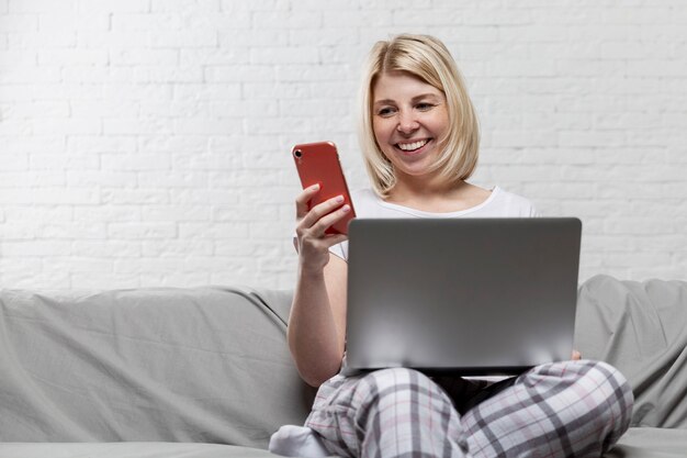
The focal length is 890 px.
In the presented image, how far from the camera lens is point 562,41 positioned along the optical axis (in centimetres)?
350

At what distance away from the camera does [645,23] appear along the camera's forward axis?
3500 millimetres

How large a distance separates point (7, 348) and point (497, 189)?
1143 millimetres

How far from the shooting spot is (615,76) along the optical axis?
3502 mm

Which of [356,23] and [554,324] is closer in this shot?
[554,324]

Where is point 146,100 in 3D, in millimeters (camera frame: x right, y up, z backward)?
(-793, 517, -3568)

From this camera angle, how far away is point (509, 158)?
11.5 ft

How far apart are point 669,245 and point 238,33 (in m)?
1.91

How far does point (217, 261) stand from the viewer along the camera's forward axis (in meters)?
3.56

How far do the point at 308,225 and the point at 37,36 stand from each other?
2.49m

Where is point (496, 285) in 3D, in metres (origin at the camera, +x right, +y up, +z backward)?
(0.24, -0.09, -1.38)

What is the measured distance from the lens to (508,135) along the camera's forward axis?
3520mm

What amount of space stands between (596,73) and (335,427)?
2410 millimetres

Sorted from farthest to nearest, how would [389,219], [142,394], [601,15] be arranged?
[601,15] → [142,394] → [389,219]

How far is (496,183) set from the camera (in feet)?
11.6

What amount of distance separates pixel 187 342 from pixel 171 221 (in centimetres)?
163

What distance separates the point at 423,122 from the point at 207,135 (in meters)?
1.78

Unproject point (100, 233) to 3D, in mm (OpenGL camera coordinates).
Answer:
(-981, -18, -3578)

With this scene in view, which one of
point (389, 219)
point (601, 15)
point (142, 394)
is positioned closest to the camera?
point (389, 219)

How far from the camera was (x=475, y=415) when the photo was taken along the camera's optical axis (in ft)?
4.86

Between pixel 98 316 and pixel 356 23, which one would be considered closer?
pixel 98 316

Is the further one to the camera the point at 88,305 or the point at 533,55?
the point at 533,55

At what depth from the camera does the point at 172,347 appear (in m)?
1.98
